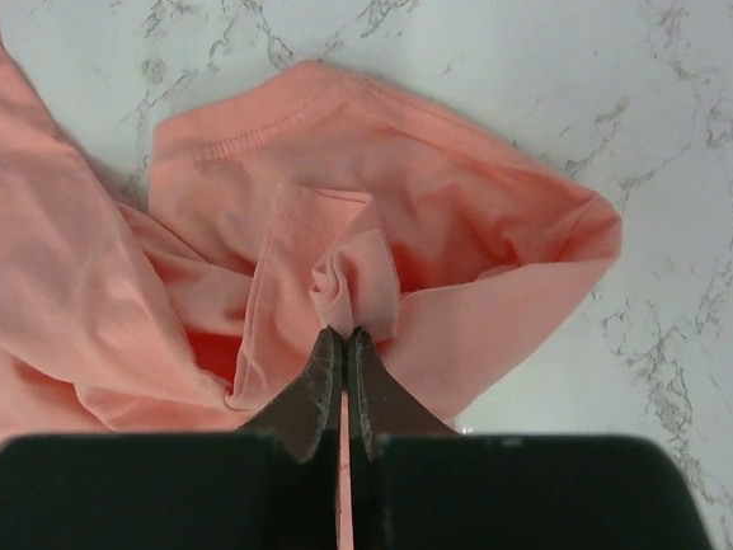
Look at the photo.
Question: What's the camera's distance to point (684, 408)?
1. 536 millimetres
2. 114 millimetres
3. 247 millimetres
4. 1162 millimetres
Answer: 3. 247 millimetres

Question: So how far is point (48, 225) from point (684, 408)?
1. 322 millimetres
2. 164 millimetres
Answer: 1. 322 millimetres

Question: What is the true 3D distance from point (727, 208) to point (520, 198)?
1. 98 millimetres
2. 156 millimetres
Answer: 1. 98 millimetres

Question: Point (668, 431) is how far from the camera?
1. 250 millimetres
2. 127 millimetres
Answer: 1. 250 millimetres

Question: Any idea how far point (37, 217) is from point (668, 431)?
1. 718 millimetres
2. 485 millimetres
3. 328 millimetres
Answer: 3. 328 millimetres

